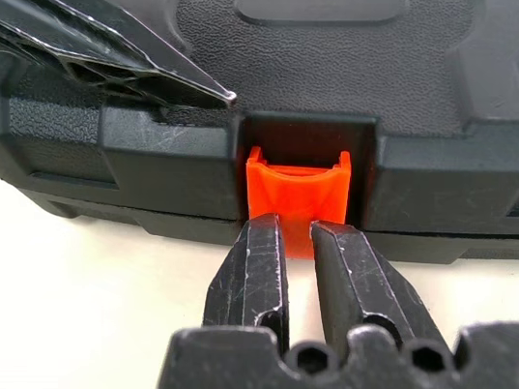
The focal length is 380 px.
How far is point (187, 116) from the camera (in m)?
0.099
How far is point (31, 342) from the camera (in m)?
0.131
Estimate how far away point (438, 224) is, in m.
0.106
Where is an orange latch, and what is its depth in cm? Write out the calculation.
Location: (296, 186)
Endpoints: (248, 201), (348, 206)
Size in the image = √((348 - 248)² + (206 - 201)²) = 100 px
True size ≈ 2.7 cm
Distance from the camera = focal length · true size / size in the image = 380 · 2.7 / 100 = 10.3 cm
